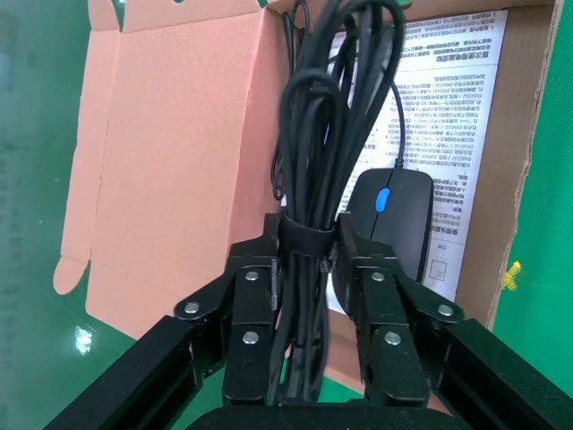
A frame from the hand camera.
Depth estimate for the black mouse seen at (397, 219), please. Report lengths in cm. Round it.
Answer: 25 centimetres
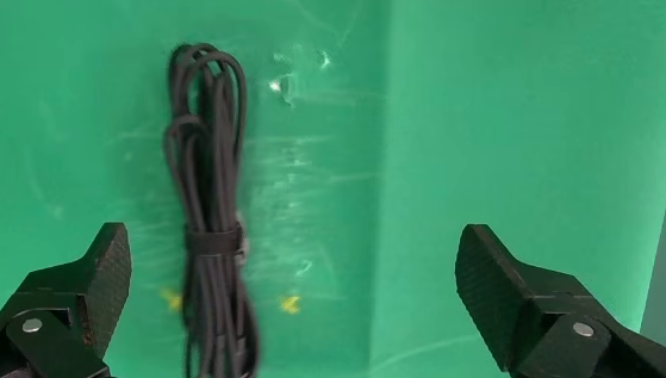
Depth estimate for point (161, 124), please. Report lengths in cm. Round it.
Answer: 27 centimetres
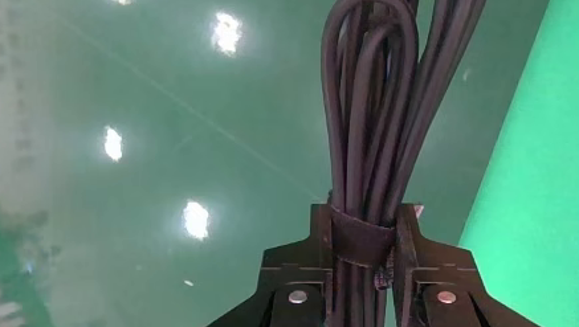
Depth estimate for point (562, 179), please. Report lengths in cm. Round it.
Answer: 32 centimetres
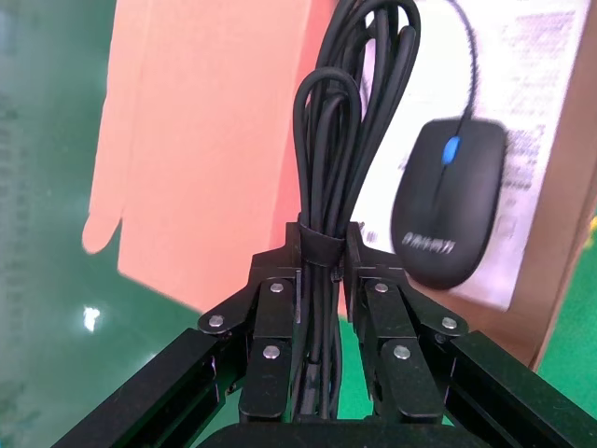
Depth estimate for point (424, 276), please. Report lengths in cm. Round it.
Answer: 27 centimetres
